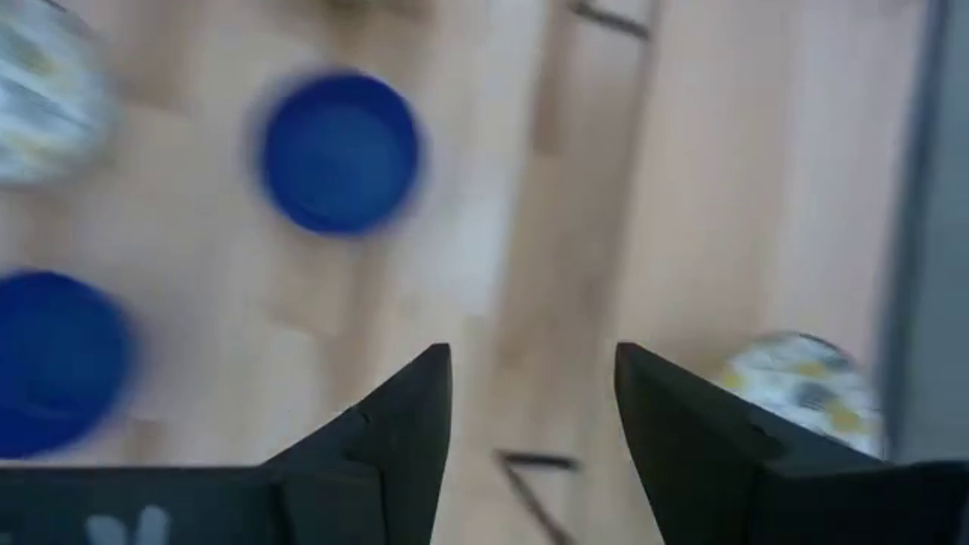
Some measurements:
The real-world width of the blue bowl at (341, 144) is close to 11.1 cm.
